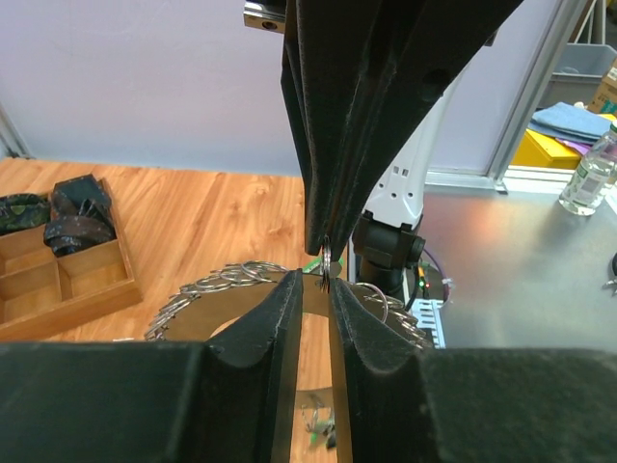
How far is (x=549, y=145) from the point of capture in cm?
106.6

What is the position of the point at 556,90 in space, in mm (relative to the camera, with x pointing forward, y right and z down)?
(1723, 1122, -670)

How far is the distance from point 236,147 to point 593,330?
68.3 centimetres

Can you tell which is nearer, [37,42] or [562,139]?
[37,42]

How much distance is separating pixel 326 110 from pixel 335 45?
0.019m

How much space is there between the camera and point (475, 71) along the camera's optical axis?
0.636 meters

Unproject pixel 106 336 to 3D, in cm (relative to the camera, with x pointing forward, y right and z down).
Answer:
(49.5, -27.6, 13.4)

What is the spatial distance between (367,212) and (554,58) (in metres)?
0.438

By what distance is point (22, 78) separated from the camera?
70.0 centimetres

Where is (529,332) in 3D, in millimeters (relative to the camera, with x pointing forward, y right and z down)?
(519, 299, 135)

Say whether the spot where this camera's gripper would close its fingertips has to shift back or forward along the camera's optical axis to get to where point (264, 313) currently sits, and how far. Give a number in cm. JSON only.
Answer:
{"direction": "back", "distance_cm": 4.9}

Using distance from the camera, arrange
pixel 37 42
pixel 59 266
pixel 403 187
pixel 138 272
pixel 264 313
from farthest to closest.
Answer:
pixel 37 42 → pixel 138 272 → pixel 59 266 → pixel 403 187 → pixel 264 313

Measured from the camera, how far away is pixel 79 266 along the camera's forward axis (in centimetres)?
54.4

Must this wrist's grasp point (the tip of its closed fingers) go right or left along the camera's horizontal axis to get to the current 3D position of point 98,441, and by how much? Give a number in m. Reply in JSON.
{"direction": "left", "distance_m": 0.016}

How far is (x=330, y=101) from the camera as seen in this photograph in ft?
0.342

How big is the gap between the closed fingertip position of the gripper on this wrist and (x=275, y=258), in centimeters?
45.6

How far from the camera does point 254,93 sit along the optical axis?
690 mm

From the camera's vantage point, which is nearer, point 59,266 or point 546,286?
point 59,266

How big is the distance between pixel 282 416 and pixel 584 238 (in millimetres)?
745

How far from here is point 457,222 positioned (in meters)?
0.675

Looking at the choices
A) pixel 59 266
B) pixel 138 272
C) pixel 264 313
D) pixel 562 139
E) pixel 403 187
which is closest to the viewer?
pixel 264 313

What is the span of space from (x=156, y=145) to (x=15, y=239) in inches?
12.66

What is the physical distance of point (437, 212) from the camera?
691mm

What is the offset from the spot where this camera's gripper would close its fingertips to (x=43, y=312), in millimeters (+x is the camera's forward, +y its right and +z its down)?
(312, -335, 77)

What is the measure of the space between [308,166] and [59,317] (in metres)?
0.482

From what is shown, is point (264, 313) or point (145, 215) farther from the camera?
point (145, 215)

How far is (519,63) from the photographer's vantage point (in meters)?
0.620
